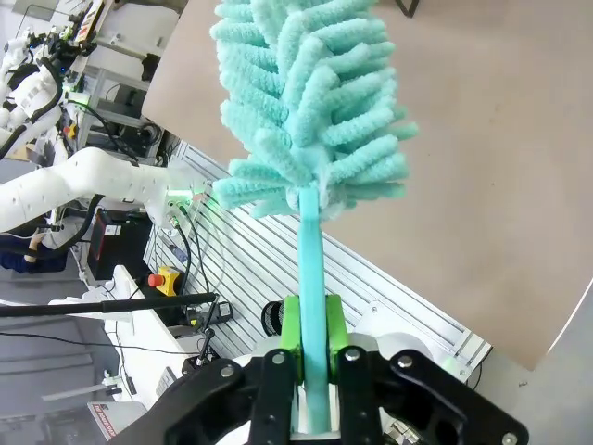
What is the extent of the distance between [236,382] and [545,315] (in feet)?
1.36

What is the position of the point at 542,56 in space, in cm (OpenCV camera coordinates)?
(33.5, -23.8, 33.4)

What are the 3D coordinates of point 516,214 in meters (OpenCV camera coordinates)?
(0.275, -0.017, 0.366)

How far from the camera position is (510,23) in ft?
1.17

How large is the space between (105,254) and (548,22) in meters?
2.35

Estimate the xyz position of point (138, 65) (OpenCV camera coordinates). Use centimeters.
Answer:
(-159.0, -159.3, 275.5)

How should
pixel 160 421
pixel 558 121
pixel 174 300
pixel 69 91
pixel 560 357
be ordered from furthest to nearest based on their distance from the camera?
pixel 69 91 → pixel 560 357 → pixel 174 300 → pixel 558 121 → pixel 160 421

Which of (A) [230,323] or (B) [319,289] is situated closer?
(B) [319,289]

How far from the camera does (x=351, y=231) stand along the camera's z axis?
0.51m

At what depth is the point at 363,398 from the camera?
84 millimetres

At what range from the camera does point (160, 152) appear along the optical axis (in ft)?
7.68

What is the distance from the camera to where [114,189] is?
0.76 meters

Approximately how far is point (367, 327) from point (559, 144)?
45.8cm

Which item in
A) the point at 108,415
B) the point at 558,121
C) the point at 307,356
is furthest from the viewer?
the point at 108,415

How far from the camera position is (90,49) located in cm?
72.8

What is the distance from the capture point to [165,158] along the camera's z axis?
2384 millimetres

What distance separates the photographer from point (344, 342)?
11.4 cm

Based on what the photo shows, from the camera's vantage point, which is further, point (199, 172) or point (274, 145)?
point (199, 172)

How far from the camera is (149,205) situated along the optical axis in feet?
2.94

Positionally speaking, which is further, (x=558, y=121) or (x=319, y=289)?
(x=558, y=121)

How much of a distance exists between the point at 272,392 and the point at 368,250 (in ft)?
1.35

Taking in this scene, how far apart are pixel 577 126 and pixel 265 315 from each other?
0.63 metres

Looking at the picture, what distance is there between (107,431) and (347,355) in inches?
40.07
